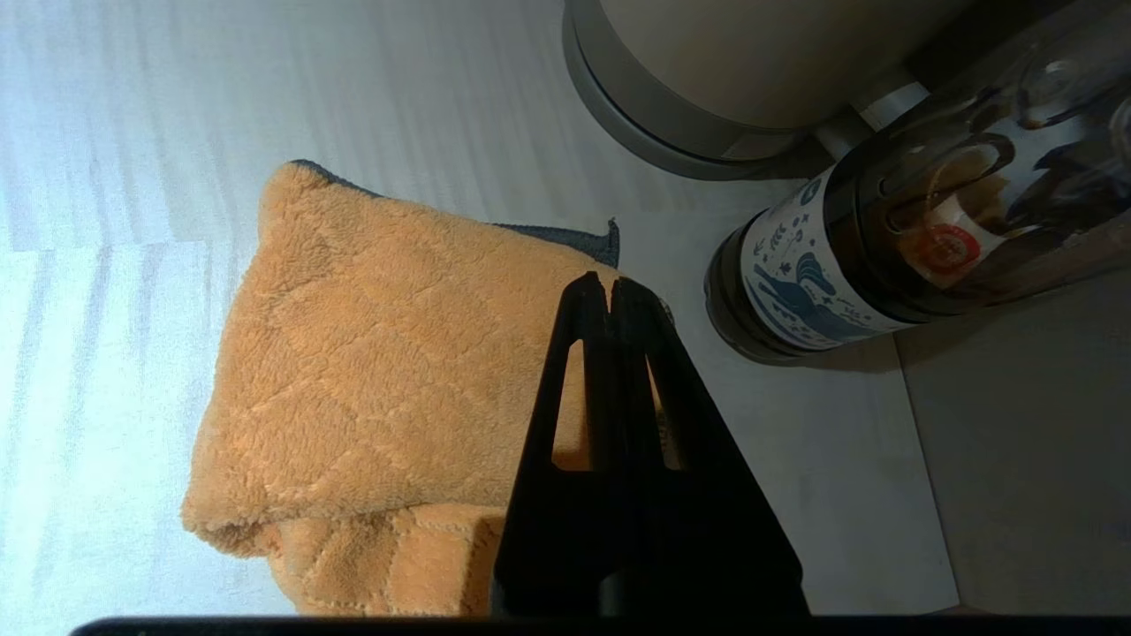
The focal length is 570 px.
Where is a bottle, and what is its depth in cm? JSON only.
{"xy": [964, 215], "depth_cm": 13.7}
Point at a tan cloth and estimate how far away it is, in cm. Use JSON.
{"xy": [390, 319], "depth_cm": 18.2}
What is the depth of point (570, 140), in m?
0.27
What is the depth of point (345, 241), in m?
0.19
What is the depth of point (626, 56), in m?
0.23
